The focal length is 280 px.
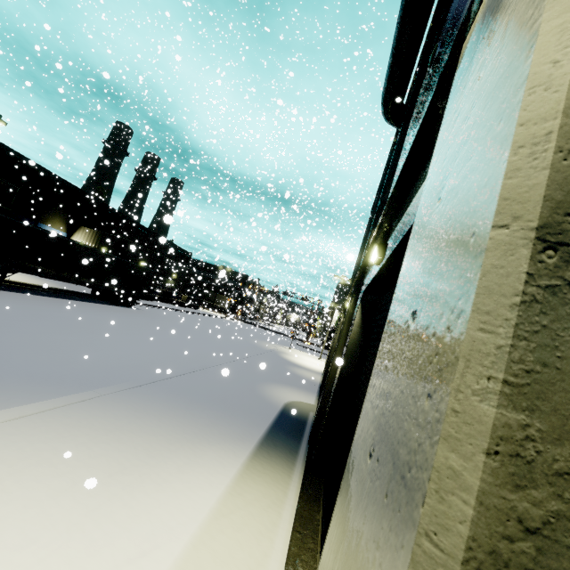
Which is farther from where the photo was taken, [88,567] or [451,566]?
[88,567]

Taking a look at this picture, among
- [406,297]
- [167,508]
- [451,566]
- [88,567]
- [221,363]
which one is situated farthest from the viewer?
[221,363]

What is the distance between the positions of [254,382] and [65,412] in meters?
7.99

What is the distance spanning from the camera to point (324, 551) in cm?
124

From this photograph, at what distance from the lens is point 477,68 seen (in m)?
1.10

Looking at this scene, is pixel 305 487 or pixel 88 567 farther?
pixel 305 487

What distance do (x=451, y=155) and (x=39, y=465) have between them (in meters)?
5.99

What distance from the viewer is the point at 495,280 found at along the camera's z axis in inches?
21.0

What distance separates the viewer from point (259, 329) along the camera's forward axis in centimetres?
5888

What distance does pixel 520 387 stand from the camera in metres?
0.47

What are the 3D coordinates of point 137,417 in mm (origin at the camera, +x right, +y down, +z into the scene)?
(-3287, 2949, 6355)

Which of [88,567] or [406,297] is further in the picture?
[88,567]

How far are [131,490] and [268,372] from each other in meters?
12.1

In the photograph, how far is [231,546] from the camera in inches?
149

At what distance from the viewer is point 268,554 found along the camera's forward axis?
3844mm

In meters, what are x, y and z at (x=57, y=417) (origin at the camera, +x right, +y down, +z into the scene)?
(-4.30, 2.50, 5.39)

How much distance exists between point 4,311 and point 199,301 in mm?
55857

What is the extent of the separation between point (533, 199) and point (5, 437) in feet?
21.9

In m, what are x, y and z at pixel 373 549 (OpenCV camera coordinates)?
(0.21, 0.63, 0.68)

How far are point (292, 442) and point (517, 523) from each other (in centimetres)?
827

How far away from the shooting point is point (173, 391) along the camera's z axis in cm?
859

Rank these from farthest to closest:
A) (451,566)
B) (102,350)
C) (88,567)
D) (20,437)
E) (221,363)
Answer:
1. (221,363)
2. (102,350)
3. (20,437)
4. (88,567)
5. (451,566)

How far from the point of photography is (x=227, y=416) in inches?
317
